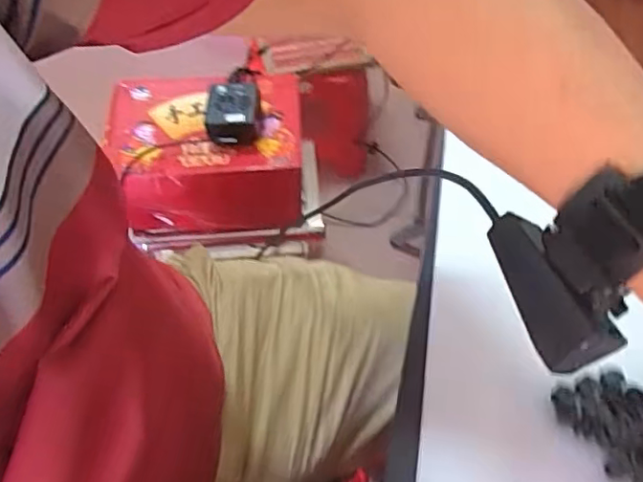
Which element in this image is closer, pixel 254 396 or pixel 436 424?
pixel 436 424

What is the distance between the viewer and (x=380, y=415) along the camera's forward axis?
22.03 inches

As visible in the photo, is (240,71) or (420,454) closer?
(420,454)

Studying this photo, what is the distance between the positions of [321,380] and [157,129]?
1.670 feet

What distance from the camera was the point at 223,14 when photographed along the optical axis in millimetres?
259

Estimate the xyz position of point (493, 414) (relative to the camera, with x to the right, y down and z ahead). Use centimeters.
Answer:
(10.5, 10.6, 36.3)

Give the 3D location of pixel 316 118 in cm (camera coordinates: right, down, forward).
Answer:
(-1.1, -26.5, 128.1)

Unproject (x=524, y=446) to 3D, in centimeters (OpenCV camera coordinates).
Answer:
(11.9, 12.0, 34.8)

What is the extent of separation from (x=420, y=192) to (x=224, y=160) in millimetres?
626

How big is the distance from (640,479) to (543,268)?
0.17 metres

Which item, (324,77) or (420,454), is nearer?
(420,454)

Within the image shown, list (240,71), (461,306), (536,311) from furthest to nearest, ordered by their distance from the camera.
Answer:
(240,71) → (461,306) → (536,311)

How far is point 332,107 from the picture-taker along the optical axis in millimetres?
1254

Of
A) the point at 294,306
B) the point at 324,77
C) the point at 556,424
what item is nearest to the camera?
the point at 556,424

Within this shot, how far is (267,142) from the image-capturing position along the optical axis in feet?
2.84

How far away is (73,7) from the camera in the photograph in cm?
24.4

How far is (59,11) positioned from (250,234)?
0.73 metres

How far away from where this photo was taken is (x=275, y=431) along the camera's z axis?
0.51 meters

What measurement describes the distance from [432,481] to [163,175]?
0.62 metres

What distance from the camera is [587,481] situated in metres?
0.33

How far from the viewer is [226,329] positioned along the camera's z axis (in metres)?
0.53

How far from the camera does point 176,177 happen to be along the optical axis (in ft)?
2.79

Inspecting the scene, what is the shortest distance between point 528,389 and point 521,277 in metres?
0.14
